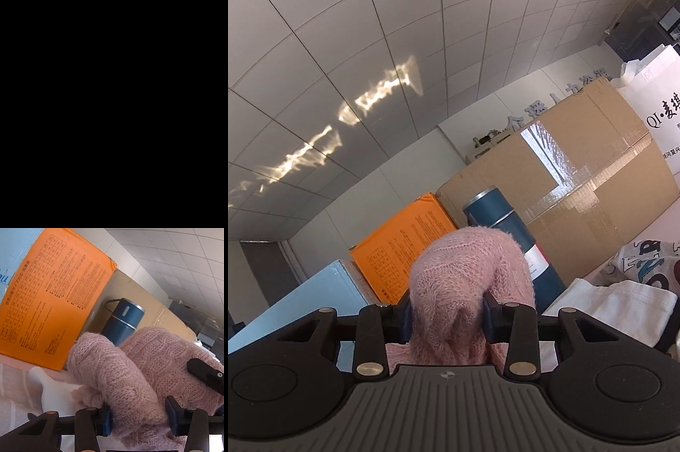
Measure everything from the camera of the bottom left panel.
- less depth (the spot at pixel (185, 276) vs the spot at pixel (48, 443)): the spot at pixel (48, 443)
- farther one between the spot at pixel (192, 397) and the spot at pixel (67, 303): the spot at pixel (67, 303)
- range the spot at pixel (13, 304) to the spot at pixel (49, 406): 21.9 centimetres
